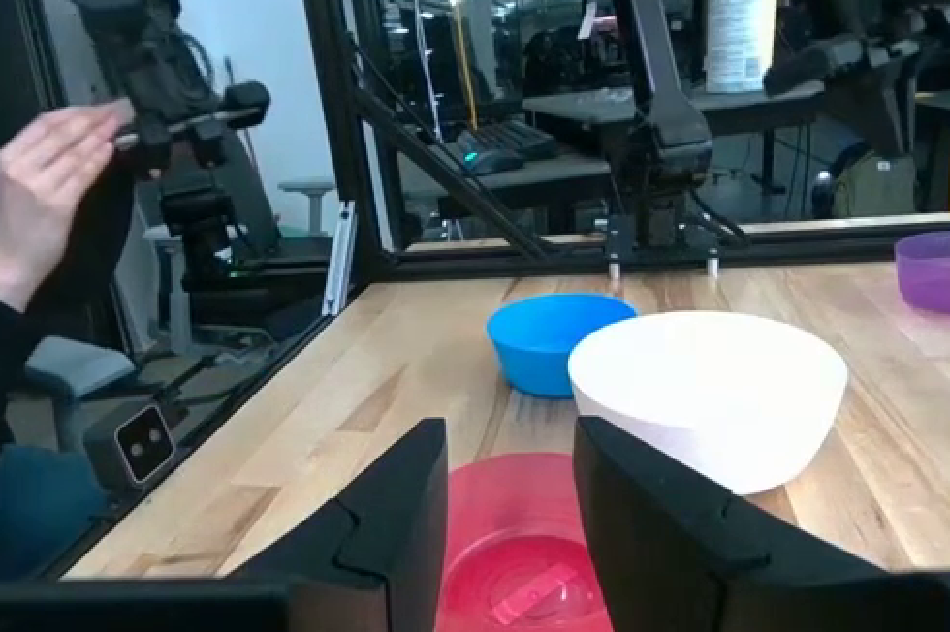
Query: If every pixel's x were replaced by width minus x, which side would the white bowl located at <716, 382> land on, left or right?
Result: left
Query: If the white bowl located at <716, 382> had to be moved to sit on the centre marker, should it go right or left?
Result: left
